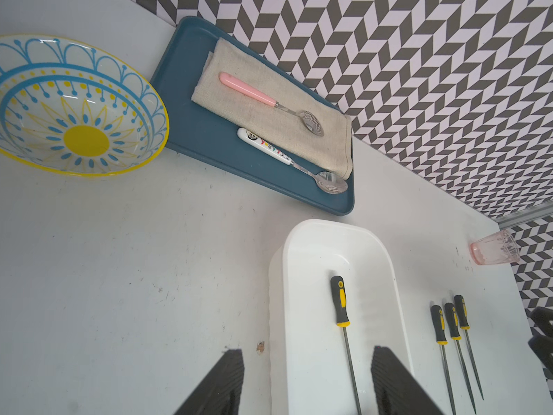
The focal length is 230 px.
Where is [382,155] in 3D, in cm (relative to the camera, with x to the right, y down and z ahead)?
(25.8, -11.7, 55.0)

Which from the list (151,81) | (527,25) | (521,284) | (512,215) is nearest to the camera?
(151,81)

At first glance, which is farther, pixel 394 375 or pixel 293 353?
pixel 293 353

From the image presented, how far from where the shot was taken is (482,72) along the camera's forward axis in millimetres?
386

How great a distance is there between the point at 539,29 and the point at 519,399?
0.675 metres

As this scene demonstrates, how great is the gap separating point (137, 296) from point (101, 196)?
0.324 feet

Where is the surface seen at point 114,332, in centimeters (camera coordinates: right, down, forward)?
(-14.0, 10.2, 20.6)

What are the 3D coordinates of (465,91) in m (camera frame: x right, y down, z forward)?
(0.352, -0.202, 0.415)

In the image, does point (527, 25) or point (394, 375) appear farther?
point (527, 25)

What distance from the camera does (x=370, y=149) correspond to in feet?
1.754

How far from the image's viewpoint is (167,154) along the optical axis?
289 mm

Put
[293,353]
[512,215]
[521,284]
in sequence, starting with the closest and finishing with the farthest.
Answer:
[293,353], [521,284], [512,215]

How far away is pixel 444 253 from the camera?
526 millimetres

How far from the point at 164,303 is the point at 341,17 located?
1.377ft

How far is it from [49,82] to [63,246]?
14.6 cm

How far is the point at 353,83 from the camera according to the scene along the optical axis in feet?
1.372

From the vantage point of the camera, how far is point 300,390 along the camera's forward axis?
255 millimetres

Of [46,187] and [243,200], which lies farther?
[243,200]

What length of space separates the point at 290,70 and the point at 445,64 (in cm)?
26.0

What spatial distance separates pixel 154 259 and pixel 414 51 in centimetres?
46.7

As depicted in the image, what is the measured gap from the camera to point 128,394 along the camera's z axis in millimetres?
195

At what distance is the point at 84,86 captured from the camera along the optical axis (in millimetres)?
247

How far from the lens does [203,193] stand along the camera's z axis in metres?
0.291
